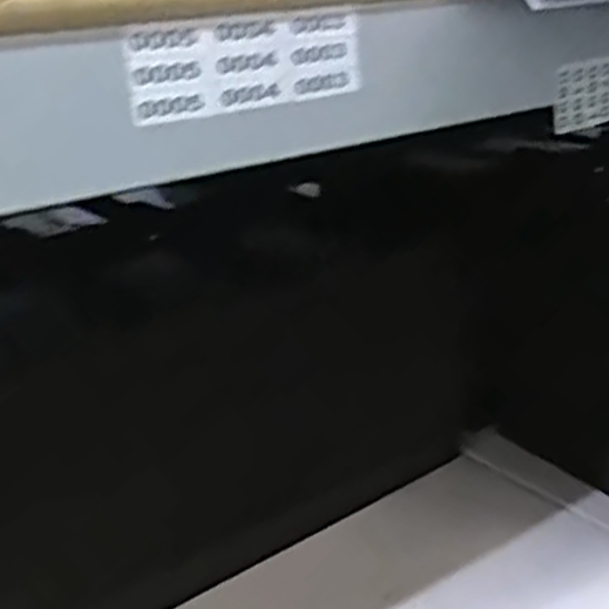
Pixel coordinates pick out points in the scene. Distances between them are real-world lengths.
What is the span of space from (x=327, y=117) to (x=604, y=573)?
42.0 centimetres

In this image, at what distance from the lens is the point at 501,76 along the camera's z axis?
38.0cm

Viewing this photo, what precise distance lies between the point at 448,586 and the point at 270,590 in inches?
4.71

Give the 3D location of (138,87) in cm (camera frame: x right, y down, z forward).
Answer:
(-5.2, -6.8, 28.8)

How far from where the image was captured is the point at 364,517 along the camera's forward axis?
0.68 meters

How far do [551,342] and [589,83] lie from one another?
0.32 metres

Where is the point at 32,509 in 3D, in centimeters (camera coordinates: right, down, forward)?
(-16.9, 12.8, 56.0)

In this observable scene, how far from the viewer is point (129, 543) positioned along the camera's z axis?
588 millimetres

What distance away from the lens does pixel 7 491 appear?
21.92 inches

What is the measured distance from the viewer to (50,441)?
0.58 meters

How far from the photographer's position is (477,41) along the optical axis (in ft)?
1.20

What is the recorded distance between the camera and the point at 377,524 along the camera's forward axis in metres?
0.68

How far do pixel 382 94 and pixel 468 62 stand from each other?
45 mm

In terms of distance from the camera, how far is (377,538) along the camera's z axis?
654 mm

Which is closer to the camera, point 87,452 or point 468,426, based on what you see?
point 87,452

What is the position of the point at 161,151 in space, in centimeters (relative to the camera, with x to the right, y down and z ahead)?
(-4.6, -5.0, 29.7)

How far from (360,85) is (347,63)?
0.42 inches

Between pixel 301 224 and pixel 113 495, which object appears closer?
pixel 113 495

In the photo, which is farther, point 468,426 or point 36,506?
point 468,426

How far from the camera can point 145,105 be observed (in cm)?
29.0

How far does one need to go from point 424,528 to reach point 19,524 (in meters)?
0.29
